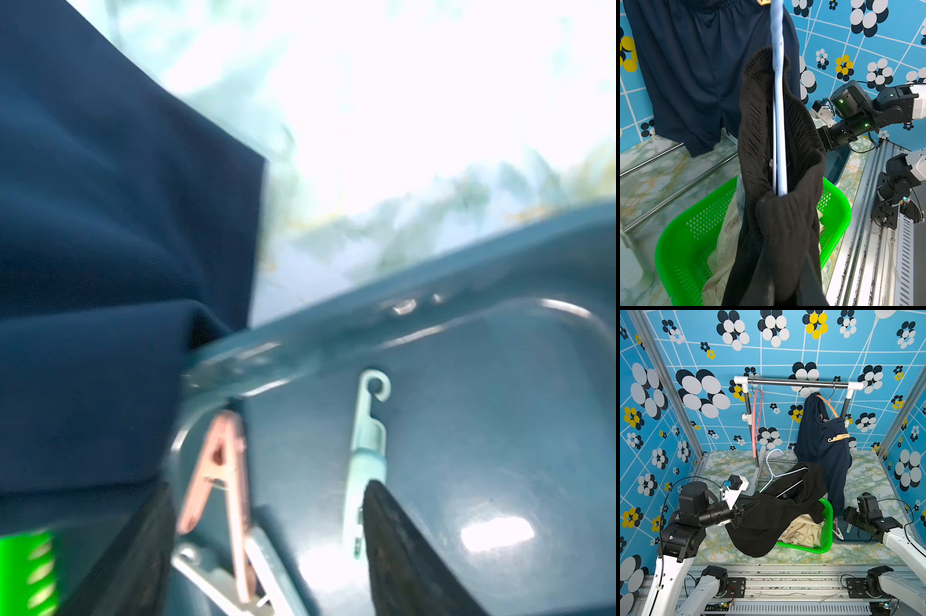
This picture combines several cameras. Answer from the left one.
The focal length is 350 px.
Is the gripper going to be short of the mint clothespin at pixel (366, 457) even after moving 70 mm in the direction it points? no
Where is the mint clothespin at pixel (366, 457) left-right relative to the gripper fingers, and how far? right by 4.4 cm
